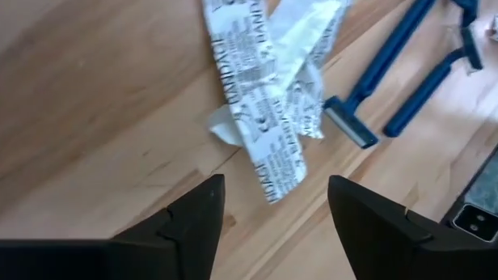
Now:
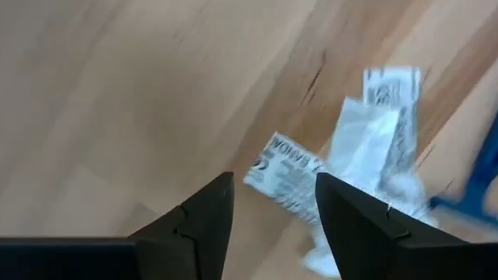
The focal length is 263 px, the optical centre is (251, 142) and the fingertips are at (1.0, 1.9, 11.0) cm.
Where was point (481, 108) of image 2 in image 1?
[373, 43]
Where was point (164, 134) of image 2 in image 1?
out of view
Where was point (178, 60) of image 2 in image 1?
out of view
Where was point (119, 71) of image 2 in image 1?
out of view
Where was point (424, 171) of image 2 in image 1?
[327, 78]
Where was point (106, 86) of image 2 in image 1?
out of view
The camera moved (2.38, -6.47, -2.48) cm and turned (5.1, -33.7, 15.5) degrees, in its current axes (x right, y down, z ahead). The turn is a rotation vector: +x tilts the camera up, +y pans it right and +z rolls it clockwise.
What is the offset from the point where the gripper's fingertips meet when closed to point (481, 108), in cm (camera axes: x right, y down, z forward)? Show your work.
In image 1: (373, 43)
Lens distortion: small
With the camera's turn undone = (373, 43) rotated by (-5.1, 33.7, -15.5) degrees = (597, -57)
Disparity in y = -57 - 108 = -165 px
Pixels from centre = -57 - 142 = -199 px
Depth = (focal length * move down - pixels from centre * move ahead) / disparity = (263 * (-6.47) - (-199) * (-2.48)) / (-165) = (-1701.61 - 493.52) / (-165) = -2195.13 / (-165) = 13.3 cm
Right of the camera ≈ 11.8 cm
Down from the camera ≈ -1.7 cm
From the fingertips = (right, down, depth) - fingertips = (11.8, -1.7, 13.3) - (1.0, 1.9, 11.0) = (10.8, -3.6, 2.3) cm
Between the fingers? no
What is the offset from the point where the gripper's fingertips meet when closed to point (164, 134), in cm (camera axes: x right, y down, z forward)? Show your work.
In image 1: out of view, so can't triangulate
Estimated depth ≈ 12.1 cm
Right of the camera = (x - centre x) * depth / focal length = (164 - 251) * 12.1 / 263 = -4.0 cm
Down from the camera = (y - centre y) * depth / focal length = (134 - 142) * 12.1 / 263 = -0.4 cm
From the fingertips = (right, down, depth) - fingertips = (-4.0, -0.4, 12.1) - (1.0, 1.9, 11.0) = (-5.0, -2.3, 1.1) cm
Between the fingers? no
